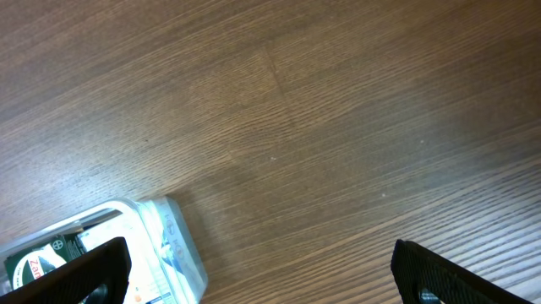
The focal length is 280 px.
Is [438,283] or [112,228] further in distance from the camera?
[112,228]

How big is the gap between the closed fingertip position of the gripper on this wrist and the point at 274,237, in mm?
205

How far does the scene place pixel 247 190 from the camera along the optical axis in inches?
11.60

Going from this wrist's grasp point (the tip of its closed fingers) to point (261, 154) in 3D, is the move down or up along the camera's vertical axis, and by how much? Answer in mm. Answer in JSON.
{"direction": "up", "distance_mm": 31}

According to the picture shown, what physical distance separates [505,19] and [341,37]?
168 mm

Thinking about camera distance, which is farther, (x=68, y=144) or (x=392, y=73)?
(x=68, y=144)

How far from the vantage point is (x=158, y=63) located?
12.01 inches

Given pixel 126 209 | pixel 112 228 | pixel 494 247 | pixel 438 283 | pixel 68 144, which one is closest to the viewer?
pixel 438 283

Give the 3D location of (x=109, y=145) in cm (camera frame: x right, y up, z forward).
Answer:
(-17.8, 0.6, 30.6)

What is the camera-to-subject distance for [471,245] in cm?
27.9

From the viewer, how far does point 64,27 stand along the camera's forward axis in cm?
31.4

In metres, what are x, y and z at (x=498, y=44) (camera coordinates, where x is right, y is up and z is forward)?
(0.240, 0.111, 0.283)

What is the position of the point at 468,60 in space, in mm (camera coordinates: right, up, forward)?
(210, 95, 284)

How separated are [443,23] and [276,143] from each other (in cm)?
21.7

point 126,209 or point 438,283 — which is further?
point 126,209

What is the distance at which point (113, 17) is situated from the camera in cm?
31.0

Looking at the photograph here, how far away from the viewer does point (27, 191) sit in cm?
31.0

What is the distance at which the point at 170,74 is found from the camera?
0.304 meters

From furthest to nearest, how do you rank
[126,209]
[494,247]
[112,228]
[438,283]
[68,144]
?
[68,144]
[494,247]
[112,228]
[126,209]
[438,283]

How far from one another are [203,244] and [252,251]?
0.176 feet

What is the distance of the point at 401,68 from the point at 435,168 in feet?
0.362

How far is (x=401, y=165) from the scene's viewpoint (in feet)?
0.936

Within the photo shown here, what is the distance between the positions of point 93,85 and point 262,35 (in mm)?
199

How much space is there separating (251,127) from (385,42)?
0.169 metres

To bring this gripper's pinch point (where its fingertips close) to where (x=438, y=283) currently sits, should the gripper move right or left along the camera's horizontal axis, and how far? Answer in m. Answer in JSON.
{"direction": "right", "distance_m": 0.046}

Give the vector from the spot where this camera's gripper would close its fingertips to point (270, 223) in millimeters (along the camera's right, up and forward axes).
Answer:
(3, -42, 197)

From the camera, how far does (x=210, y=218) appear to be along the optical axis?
29.6 centimetres
